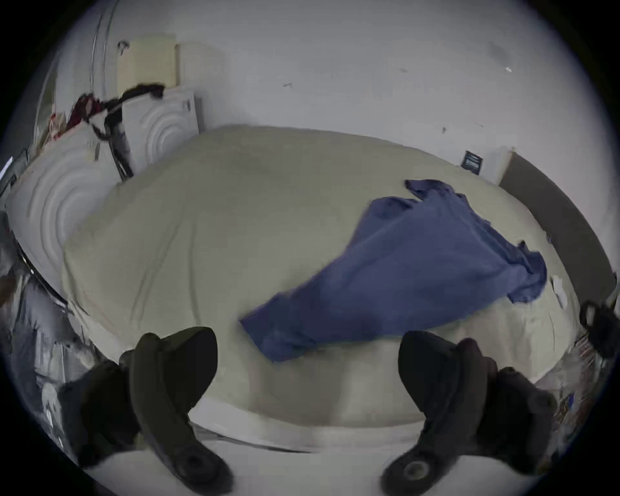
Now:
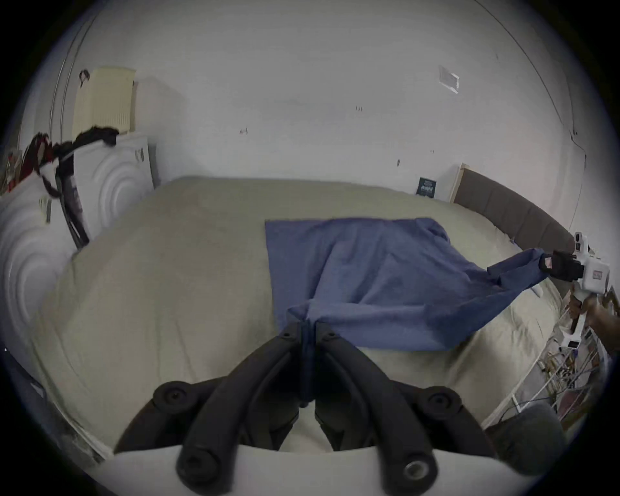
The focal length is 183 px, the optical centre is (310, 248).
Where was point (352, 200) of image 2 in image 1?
[390, 154]
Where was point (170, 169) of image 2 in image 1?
[215, 117]
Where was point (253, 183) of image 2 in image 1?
[295, 131]
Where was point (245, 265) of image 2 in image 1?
[272, 186]
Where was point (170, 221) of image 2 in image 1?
[212, 155]
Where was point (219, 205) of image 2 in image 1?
[259, 145]
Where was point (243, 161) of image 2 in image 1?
[287, 113]
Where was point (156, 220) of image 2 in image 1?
[199, 155]
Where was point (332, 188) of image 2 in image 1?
[372, 143]
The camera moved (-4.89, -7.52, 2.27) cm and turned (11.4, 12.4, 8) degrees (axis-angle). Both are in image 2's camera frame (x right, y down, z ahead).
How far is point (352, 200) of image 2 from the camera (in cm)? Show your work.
Match in image 1: (390, 154)
Lens distortion: too large to triangulate
Estimated depth: about 75.9 cm
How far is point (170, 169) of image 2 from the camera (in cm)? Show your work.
Match in image 1: (215, 117)
Lens distortion: too large to triangulate
Estimated depth: about 92.1 cm
